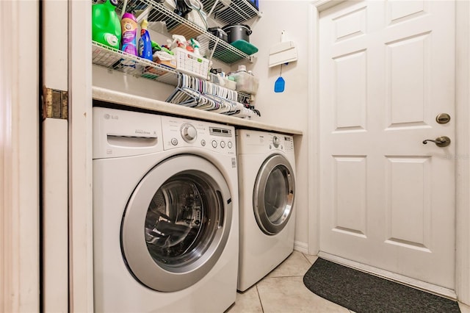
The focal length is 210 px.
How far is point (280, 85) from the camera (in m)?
1.790
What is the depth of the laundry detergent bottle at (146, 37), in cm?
131.1
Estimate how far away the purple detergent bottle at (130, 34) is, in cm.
122.2
